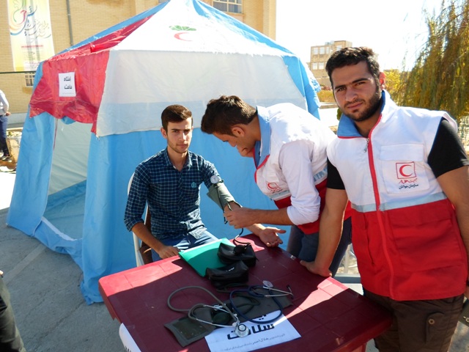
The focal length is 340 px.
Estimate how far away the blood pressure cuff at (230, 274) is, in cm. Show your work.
Edge pixels: (207, 278), (249, 268)
Actual size ≈ 16.7 cm
Apparent size = √((249 − 207)² + (278 − 268)²) = 43 px
Distance from the camera = focal length × actual size ÷ apparent size = 340 × 16.7 ÷ 43 = 132.0 cm
